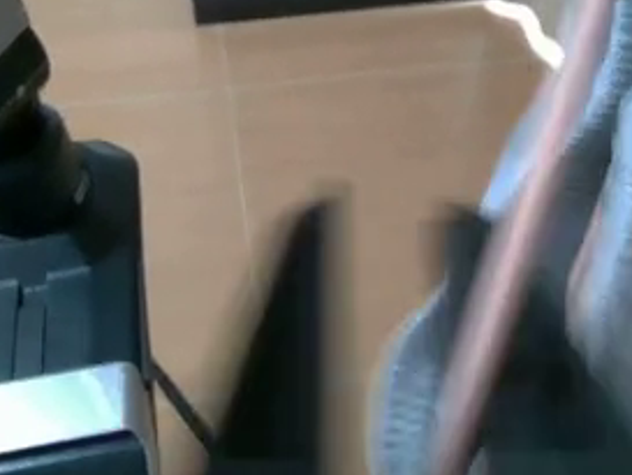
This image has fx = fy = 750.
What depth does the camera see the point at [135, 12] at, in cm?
about 209.9 cm
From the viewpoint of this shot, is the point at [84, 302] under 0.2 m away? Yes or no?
no
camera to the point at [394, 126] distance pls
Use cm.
about 172.8 cm
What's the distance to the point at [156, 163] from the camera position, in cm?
about 170.3 cm
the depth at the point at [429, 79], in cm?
about 180.6 cm
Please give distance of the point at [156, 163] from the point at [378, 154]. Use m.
about 0.496 m
